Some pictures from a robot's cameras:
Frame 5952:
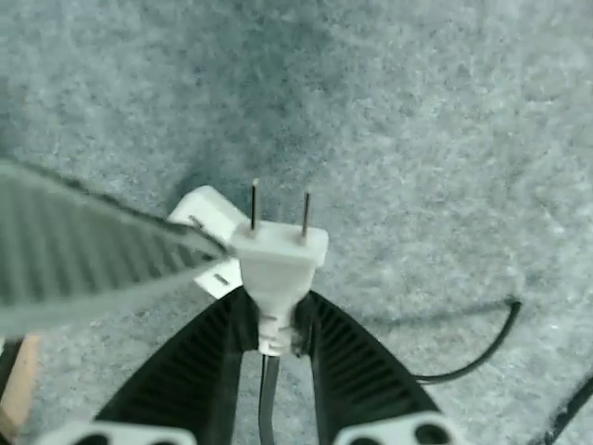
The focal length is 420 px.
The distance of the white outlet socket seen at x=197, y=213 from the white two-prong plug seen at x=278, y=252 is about 2.8 inches.
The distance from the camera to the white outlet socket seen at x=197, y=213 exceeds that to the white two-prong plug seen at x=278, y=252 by 2.3 inches.
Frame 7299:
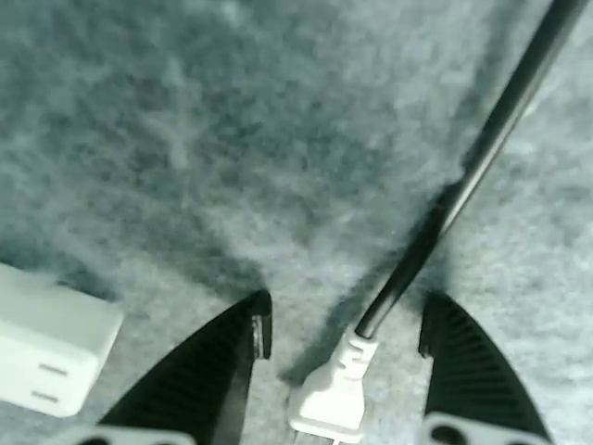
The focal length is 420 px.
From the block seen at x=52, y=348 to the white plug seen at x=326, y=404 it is 3.0 inches.
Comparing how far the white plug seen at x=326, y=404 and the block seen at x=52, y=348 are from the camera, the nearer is the block.
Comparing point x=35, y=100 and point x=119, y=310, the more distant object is point x=119, y=310.
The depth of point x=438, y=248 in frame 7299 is 4.2 inches.
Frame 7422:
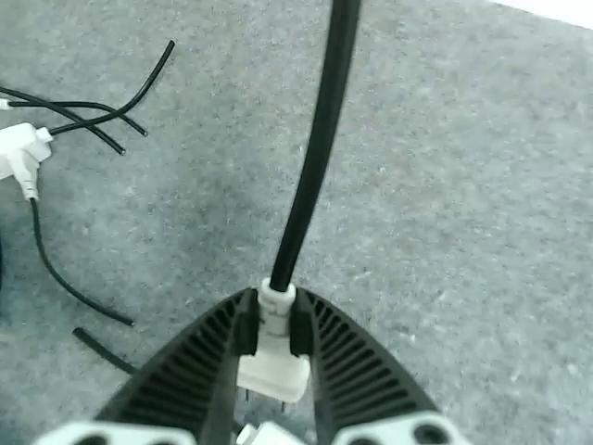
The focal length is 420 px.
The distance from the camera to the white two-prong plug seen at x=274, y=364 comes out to 5.2 inches.
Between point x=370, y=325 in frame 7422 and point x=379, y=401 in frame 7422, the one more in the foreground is point x=379, y=401 in frame 7422.
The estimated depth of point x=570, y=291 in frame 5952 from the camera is 7.5 inches.
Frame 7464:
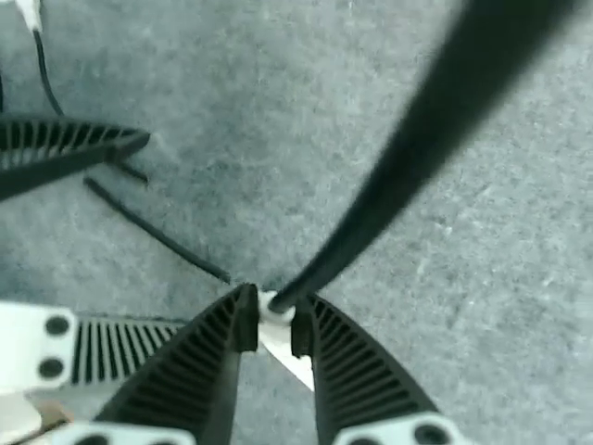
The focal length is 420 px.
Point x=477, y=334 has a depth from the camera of 8.9 inches.
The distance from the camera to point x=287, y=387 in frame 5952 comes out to 7.5 inches.
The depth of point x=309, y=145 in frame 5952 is 7.0 inches.
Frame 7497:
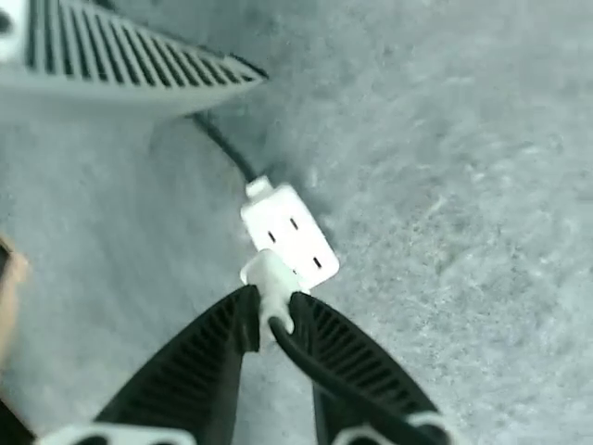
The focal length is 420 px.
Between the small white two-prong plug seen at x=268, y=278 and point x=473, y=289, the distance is 5.2 inches.
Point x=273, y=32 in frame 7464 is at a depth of 10.5 inches.
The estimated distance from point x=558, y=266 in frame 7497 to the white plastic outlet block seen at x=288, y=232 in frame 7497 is 5.8 inches.
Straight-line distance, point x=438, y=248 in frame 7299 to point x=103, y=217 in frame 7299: 3.3 inches.
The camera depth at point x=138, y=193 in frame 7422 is 12.5 inches.
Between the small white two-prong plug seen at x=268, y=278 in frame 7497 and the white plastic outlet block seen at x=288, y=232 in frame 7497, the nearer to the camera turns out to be the small white two-prong plug.
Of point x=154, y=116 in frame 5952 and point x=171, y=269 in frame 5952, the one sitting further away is point x=154, y=116 in frame 5952.
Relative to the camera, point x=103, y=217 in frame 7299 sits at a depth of 4.1 inches.
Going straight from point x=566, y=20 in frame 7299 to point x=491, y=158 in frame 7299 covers 1.1 inches.
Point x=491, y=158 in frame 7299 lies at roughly 3.6 inches from the camera.
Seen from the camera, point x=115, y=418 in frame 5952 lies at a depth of 3.0 inches.
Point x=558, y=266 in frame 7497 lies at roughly 8.8 inches from the camera.
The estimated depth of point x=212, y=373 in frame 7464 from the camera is 3.6 inches.
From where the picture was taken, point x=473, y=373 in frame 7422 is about 9.5 inches away.
